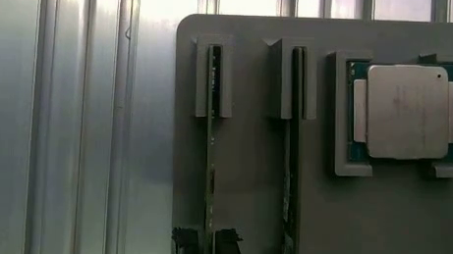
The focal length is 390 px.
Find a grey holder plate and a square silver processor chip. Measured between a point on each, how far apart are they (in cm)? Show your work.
Grey holder plate: pixel (415, 235), depth ~ 18.5 cm
Square silver processor chip: pixel (408, 95), depth ~ 17.4 cm
Difference across the image ~ 6.9 cm
Depth difference = 18.5 - 17.4 = 1.1 cm
Total distance = sqrt(difference across the image**2 + depth difference**2) = sqrt(6.9**2 + 1.1**2) = 7.0 cm
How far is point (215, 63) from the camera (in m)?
0.166
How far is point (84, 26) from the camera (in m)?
0.193
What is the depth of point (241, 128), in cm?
18.4
